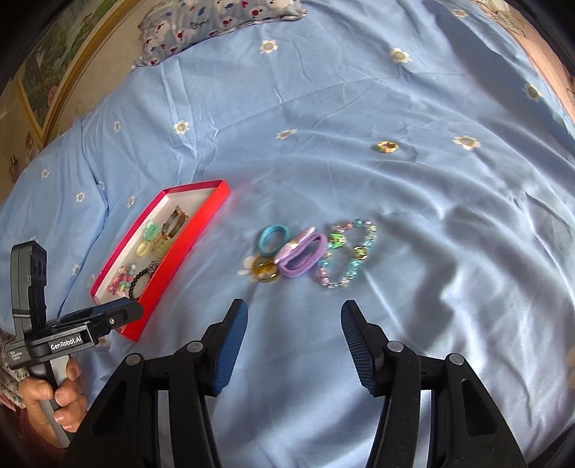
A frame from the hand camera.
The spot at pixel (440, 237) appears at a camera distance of 156 millimeters.
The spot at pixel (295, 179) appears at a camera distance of 285 millimeters.
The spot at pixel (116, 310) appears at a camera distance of 145 millimeters.
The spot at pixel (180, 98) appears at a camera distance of 467 millimeters.
